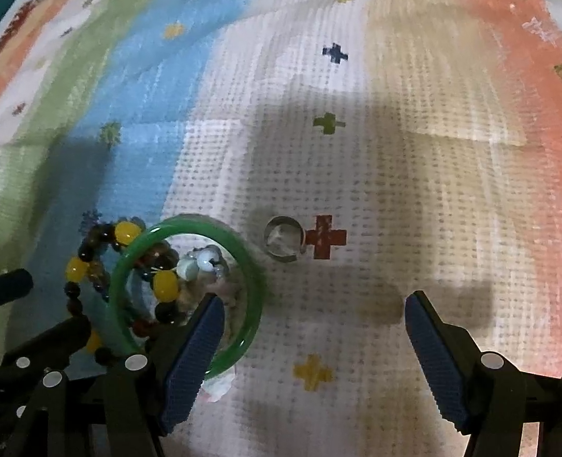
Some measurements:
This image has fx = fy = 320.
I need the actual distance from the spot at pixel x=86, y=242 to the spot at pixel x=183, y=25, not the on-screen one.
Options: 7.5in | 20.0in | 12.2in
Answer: 7.5in
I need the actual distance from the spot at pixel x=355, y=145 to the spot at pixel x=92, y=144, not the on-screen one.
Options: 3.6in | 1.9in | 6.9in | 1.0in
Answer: 6.9in
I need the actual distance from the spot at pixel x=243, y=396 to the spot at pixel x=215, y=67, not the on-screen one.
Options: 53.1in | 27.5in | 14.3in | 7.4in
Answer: 7.4in
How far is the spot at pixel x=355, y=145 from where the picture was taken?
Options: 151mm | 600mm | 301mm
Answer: 151mm
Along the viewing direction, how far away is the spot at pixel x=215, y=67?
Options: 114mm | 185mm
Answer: 185mm
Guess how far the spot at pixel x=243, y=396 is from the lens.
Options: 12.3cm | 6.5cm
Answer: 12.3cm
